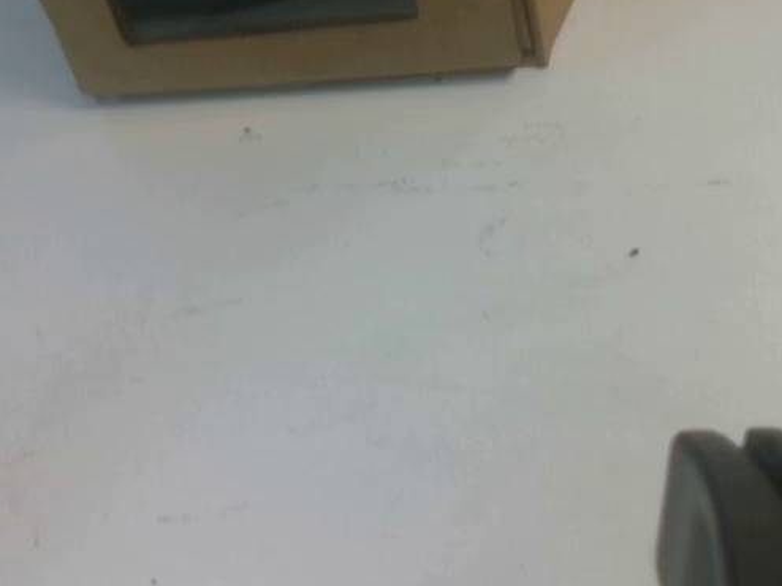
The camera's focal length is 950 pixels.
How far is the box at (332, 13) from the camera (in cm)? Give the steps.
Physical size ≈ 28.6 cm
Edge pixels: (48, 13), (565, 13)
Apparent size = 565 − 48 = 517 px
Distance from the camera = focal length × physical size / apparent size = 950 × 28.6 / 517 = 52.6 cm
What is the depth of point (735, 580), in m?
0.080
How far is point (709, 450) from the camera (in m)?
0.107
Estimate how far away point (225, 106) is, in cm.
53.4
